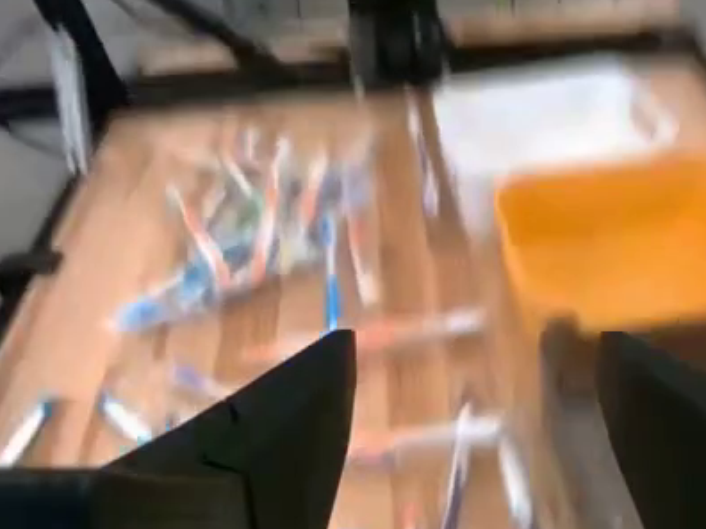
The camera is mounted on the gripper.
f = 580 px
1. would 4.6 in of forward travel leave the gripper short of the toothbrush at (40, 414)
Yes
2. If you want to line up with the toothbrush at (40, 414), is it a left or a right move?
left
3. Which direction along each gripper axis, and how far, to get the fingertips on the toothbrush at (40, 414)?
Left 11.5 in; down 7.9 in; forward 10.1 in
